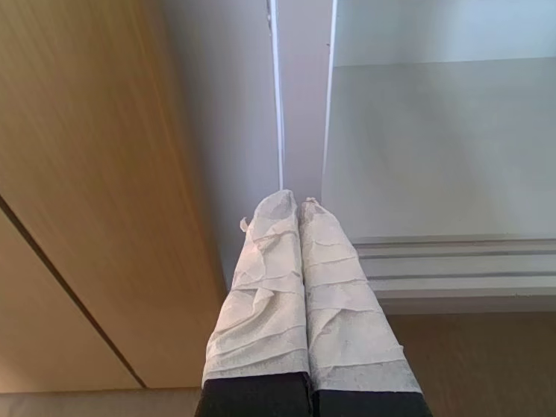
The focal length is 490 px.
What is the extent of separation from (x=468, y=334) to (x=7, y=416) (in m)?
0.737

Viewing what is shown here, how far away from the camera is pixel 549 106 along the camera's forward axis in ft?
3.308

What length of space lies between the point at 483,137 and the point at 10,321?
856 millimetres

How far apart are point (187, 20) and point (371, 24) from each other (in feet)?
2.373

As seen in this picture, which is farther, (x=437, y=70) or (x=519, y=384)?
(x=437, y=70)

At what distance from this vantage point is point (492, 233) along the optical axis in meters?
0.824

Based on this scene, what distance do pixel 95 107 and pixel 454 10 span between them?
909 mm

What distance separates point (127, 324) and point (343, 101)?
0.689 meters

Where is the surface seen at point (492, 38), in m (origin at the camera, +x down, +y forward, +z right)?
(-0.350, 1.054, 0.440)

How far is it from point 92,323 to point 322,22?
35.3 cm

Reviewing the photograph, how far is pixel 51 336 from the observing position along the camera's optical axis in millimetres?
486

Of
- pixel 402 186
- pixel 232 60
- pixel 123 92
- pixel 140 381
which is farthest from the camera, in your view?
pixel 402 186

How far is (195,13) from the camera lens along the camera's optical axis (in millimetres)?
369

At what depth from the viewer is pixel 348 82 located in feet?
3.479

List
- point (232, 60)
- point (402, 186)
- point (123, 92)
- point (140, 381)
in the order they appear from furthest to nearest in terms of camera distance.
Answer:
point (402, 186) → point (140, 381) → point (232, 60) → point (123, 92)

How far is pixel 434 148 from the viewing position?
93.8 cm

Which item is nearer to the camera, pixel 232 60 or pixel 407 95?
pixel 232 60

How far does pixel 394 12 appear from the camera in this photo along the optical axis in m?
0.992

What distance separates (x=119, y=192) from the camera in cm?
33.9

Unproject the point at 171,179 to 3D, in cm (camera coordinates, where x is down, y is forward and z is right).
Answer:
(-2.0, 33.5, -7.4)

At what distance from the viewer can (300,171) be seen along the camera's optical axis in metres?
0.521

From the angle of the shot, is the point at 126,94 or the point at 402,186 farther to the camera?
the point at 402,186

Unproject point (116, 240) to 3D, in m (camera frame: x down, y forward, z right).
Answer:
(0.026, 0.381, -0.129)
